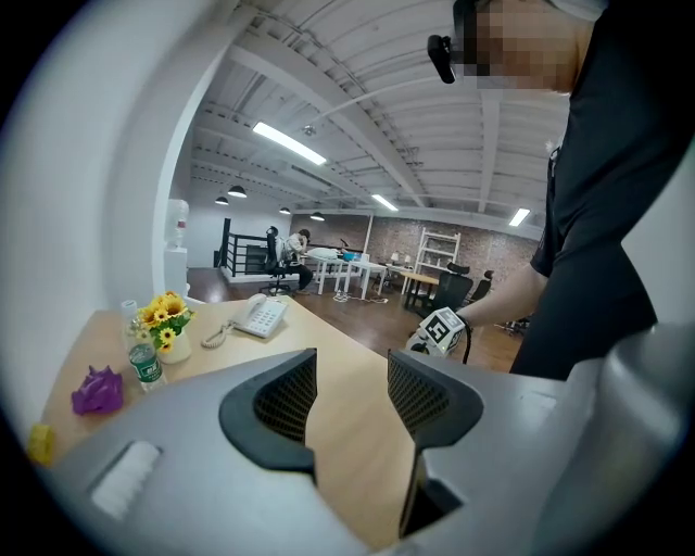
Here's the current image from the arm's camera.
camera-nearest of point 411,268 and point 328,312 ... Point 328,312
real distance point 494,232 to point 411,268 ... 2.61 metres
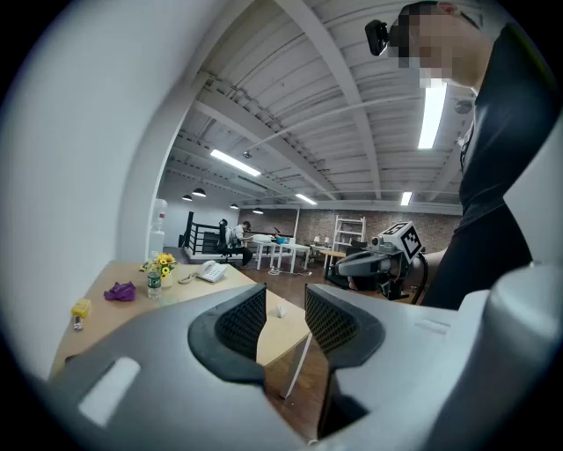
camera-nearest of point 398,275 and point 252,183 ... Point 398,275
real distance point 197,258 to point 252,183 ... 3.28 metres
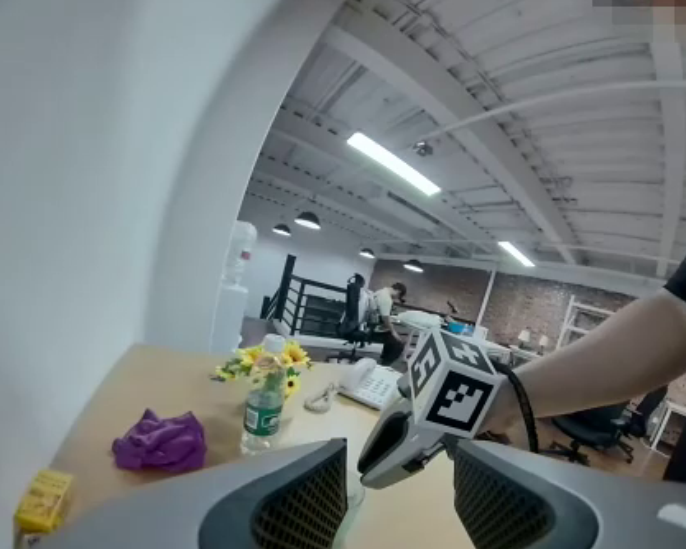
camera-nearest of point 466,304 and point 323,438 ... Point 323,438
real distance point 433,229 to point 597,165 ... 3.52 metres
